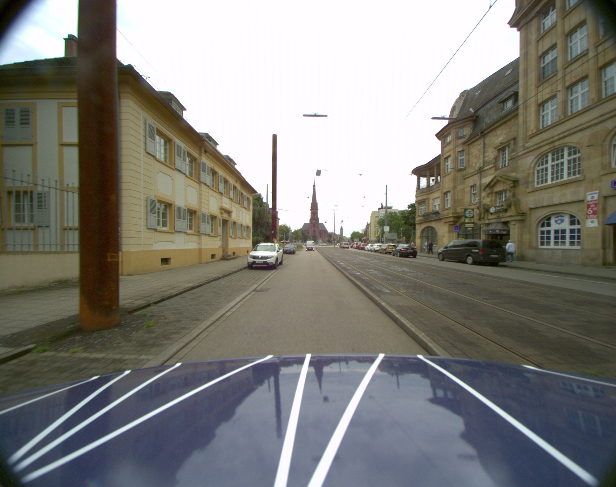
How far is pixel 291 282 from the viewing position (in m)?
9.36

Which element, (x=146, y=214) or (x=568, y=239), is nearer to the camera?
(x=146, y=214)

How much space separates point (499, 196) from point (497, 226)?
10.1ft

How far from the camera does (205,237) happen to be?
544 inches

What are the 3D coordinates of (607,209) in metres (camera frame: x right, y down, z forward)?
(16.64, -2.01, 12.05)

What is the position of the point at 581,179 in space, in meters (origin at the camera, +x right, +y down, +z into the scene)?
(16.44, -3.97, 13.04)

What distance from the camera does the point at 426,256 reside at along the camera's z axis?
2509 cm

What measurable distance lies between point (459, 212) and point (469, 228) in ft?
11.2

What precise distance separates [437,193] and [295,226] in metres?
30.9

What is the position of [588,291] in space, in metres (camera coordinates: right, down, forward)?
(9.42, 1.54, 7.31)

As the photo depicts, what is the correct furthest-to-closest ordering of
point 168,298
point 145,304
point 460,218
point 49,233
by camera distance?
point 460,218, point 49,233, point 168,298, point 145,304

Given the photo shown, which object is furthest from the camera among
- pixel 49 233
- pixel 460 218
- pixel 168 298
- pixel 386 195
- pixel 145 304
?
pixel 386 195

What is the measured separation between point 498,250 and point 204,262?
19.4 metres

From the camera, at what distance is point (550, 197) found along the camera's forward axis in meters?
14.8

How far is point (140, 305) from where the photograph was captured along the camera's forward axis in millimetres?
5397

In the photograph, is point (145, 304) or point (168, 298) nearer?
point (145, 304)

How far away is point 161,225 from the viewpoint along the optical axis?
10.8 meters

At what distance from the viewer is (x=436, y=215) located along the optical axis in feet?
90.1

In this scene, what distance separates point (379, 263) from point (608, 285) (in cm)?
972

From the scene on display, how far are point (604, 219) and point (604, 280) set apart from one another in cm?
492

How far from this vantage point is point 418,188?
31.8m

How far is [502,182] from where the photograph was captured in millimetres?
18428

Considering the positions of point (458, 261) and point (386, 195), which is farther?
point (386, 195)
